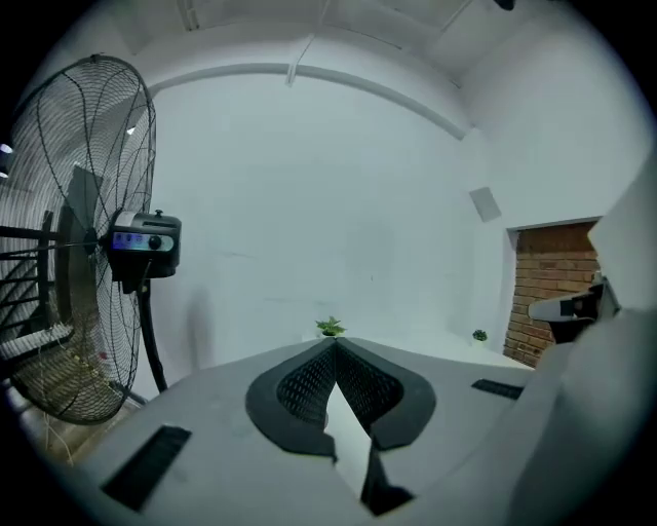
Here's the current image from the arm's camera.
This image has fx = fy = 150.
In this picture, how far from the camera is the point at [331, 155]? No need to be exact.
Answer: 58 cm
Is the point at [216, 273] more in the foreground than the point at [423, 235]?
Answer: yes
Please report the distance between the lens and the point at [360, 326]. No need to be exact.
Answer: 61 cm
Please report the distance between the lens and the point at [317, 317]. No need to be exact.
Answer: 57 cm
